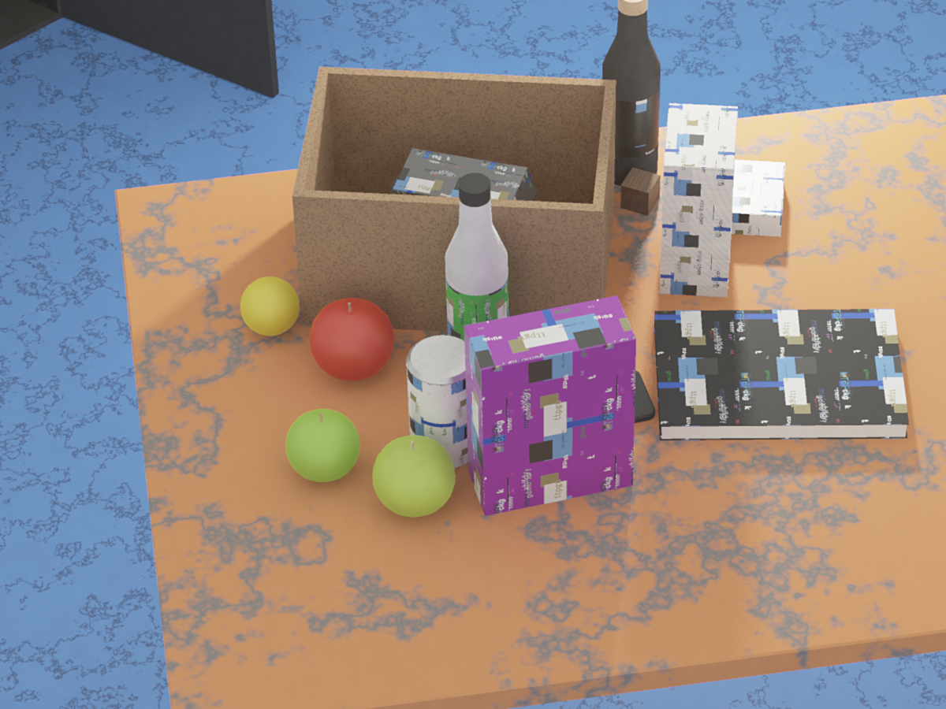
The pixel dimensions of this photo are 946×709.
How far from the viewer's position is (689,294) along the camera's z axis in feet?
10.192

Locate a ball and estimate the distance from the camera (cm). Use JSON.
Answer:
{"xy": [270, 306], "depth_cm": 303.7}

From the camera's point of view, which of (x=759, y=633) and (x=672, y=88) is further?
(x=672, y=88)

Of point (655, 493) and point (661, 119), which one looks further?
point (661, 119)

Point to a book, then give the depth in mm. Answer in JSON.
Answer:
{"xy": [779, 375], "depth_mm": 2995}

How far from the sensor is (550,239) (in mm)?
2978

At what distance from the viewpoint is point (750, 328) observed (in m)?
3.044

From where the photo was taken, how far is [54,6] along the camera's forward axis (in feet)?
14.642

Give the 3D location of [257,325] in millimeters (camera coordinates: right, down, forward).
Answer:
(-213, -28, 3047)

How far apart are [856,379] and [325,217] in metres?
0.538

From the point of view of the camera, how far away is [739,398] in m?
2.974

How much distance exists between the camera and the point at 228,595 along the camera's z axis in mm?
2830

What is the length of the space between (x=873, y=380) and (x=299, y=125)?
4.874 feet

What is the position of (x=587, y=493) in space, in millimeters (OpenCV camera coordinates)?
(108, 131, 2910)

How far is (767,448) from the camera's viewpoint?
9.684 feet

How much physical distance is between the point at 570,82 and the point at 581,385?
0.412m

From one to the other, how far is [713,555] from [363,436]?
36.6 cm

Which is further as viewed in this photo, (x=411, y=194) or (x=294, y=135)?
(x=294, y=135)

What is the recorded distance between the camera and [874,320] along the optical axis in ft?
10.003
